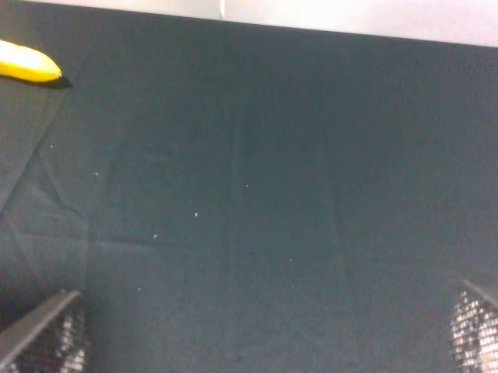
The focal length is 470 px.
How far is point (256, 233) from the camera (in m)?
0.436
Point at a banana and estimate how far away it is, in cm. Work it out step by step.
Location: (27, 64)
Edge pixels: (25, 80), (33, 49)
Size in the image = √((33 − 25)² + (80 − 49)²) = 32 px
Real size ≈ 3.6 cm
Depth = focal length × real size ÷ size in the image = 470 × 3.6 ÷ 32 = 52.9 cm
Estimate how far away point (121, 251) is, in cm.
41.3
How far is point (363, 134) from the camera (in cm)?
53.1
